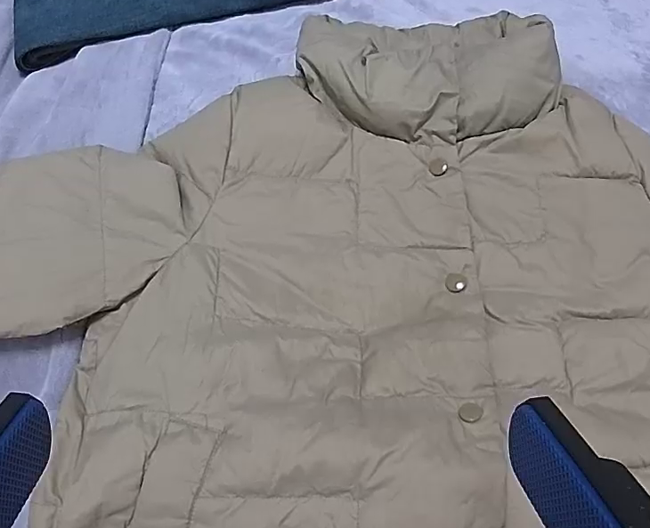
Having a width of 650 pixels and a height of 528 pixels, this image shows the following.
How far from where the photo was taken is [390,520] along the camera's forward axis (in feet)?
0.931

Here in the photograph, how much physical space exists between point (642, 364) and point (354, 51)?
0.332 meters

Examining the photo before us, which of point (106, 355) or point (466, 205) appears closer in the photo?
point (106, 355)

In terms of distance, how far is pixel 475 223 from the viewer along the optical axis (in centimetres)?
40.8

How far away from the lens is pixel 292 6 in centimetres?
56.2

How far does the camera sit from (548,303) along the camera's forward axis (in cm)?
37.3

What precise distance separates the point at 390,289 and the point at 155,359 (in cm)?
16.6

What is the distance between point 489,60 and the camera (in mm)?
431

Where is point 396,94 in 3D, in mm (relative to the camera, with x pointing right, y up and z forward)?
(59, 134, 425)

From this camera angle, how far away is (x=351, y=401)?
1.068 feet

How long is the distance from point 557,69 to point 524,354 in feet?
0.833

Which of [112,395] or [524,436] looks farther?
[112,395]

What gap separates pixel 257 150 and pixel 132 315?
16.1cm

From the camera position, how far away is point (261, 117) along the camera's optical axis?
0.433 metres

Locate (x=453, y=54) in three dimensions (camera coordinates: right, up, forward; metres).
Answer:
(0.111, 0.174, 0.434)

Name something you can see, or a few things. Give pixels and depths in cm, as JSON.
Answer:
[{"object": "beige quilted puffer jacket", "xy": [332, 345], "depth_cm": 35.7}]

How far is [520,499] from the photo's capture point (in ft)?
0.954

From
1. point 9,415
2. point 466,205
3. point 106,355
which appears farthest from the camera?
point 466,205
